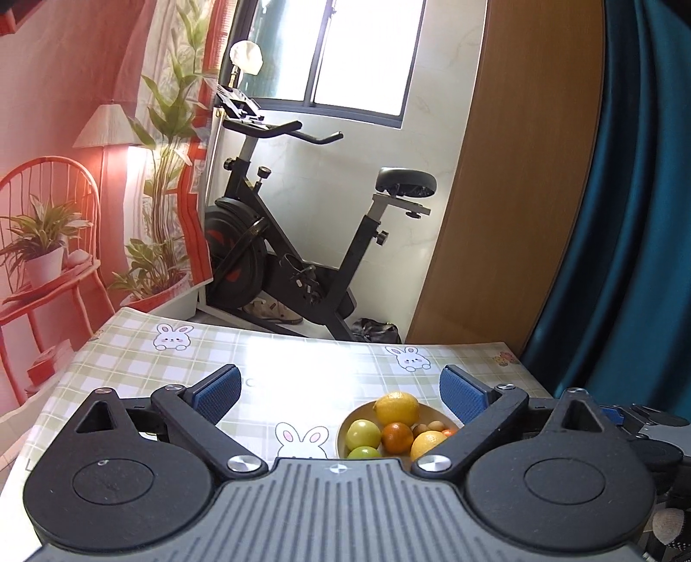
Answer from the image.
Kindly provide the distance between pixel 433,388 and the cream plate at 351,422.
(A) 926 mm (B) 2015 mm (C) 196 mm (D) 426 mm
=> (C) 196 mm
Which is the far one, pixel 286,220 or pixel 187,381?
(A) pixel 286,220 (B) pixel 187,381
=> (A) pixel 286,220
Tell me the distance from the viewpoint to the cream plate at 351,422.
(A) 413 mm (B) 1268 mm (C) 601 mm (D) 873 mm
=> (A) 413 mm
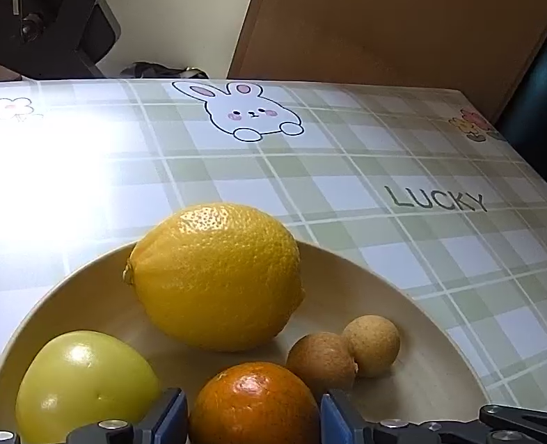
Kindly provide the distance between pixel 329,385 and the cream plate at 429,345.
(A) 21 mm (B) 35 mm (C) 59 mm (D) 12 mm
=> (C) 59 mm
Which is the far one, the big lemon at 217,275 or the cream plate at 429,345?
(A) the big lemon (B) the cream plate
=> (B) the cream plate
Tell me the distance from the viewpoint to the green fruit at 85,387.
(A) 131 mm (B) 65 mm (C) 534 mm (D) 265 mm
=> (A) 131 mm
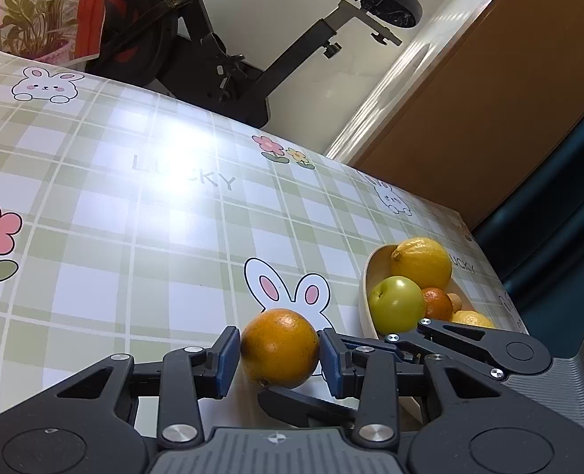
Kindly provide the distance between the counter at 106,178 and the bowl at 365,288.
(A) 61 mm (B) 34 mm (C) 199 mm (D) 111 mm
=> (C) 199 mm
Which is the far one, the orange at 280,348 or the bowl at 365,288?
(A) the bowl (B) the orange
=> (A) the bowl
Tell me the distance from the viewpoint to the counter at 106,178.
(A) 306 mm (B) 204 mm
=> (B) 204 mm
